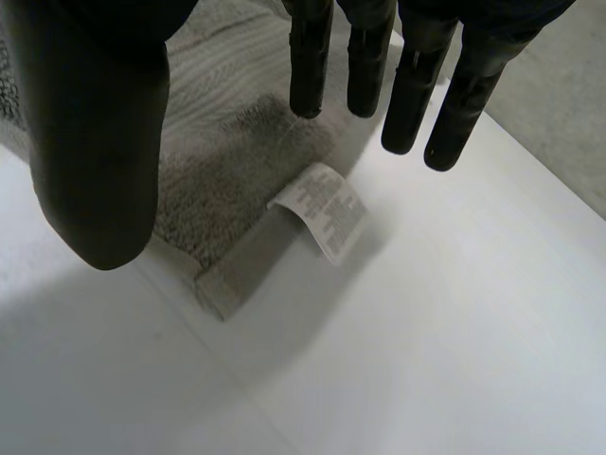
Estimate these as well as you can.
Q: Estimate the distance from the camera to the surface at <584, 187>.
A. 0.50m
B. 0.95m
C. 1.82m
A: A.
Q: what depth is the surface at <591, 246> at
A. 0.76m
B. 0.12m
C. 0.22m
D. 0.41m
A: D.
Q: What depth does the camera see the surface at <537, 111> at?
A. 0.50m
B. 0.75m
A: A.
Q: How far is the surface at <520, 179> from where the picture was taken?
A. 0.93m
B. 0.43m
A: B.
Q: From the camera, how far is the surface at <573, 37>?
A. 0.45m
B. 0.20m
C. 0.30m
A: A.
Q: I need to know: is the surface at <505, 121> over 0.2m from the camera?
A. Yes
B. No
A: A.
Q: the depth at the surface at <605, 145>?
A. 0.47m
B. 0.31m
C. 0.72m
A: A.
